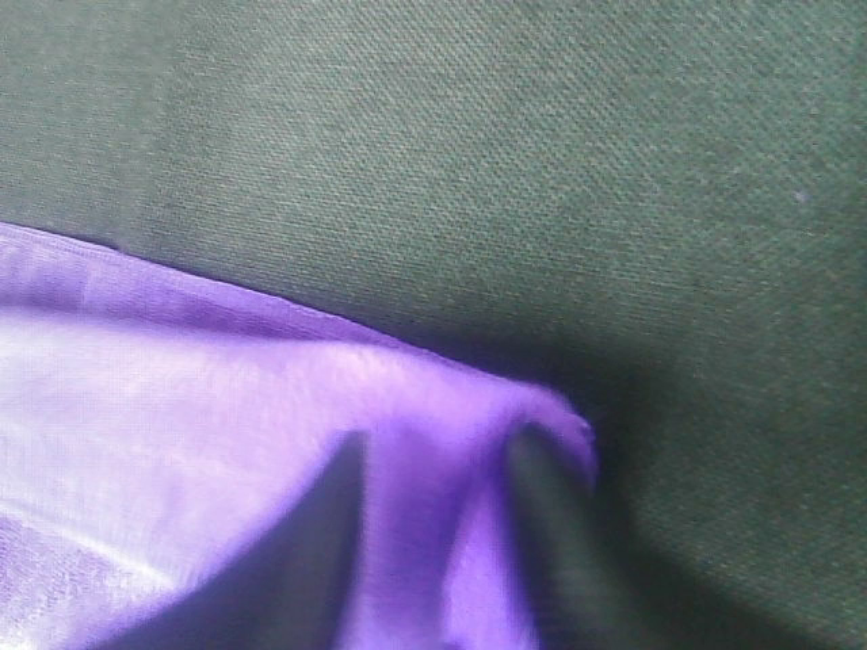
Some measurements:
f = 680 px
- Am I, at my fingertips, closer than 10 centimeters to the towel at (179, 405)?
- Yes
